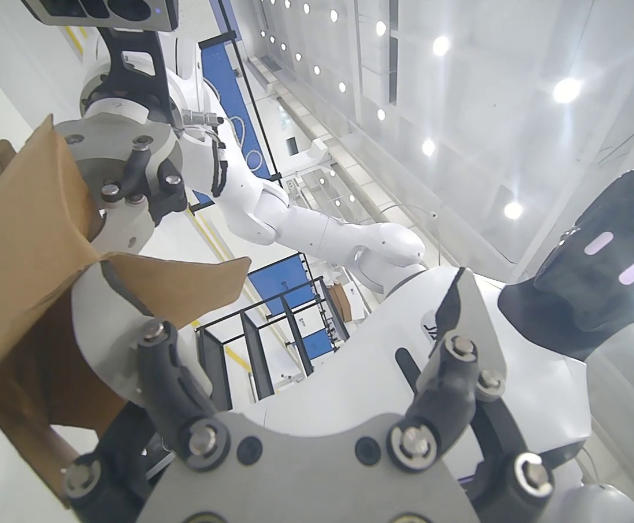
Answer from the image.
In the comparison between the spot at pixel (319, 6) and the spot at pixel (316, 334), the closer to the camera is the spot at pixel (316, 334).
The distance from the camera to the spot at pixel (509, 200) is 374 cm.
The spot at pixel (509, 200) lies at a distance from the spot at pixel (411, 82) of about 230 cm.
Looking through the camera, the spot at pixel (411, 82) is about 414 cm away.
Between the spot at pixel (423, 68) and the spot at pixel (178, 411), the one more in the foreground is the spot at pixel (178, 411).
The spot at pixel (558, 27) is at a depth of 238 cm.
